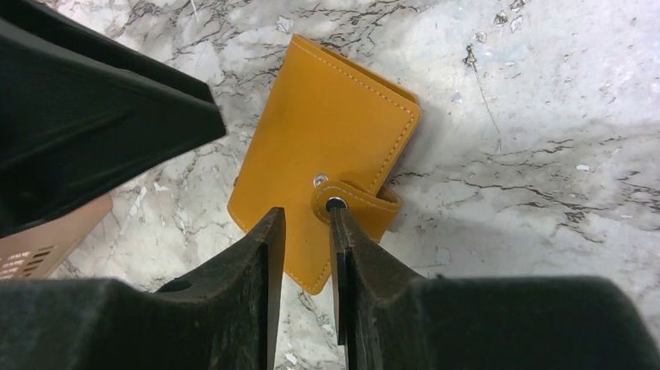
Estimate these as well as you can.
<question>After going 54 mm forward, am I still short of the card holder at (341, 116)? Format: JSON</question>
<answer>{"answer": false}</answer>
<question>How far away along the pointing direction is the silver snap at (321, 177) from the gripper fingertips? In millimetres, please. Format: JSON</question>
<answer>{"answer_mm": 24}</answer>
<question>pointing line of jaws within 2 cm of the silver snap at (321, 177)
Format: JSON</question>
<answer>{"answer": true}</answer>
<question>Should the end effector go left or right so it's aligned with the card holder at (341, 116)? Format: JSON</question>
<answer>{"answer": "right"}</answer>
